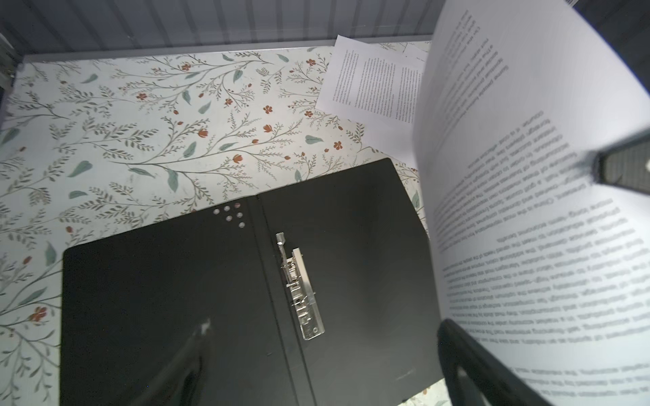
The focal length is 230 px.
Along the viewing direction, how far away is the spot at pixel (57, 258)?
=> 29.1 centimetres
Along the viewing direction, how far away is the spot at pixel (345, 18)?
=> 50.5 centimetres
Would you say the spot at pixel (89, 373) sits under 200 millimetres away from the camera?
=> no
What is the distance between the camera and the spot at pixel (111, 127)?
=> 36.5 centimetres
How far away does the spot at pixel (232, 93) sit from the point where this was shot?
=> 41.9 centimetres
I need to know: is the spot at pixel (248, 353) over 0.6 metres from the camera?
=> no
